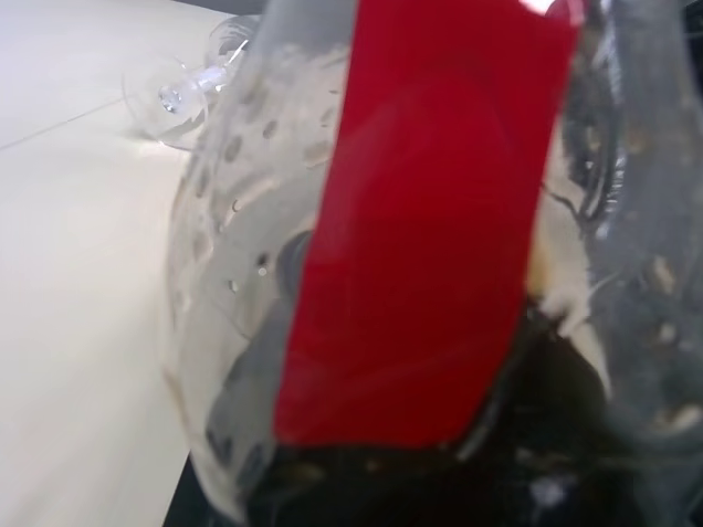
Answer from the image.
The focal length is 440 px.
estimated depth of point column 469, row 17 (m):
0.110
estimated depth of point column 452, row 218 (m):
0.114
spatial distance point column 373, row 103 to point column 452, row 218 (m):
0.037
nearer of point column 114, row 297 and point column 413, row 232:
point column 413, row 232
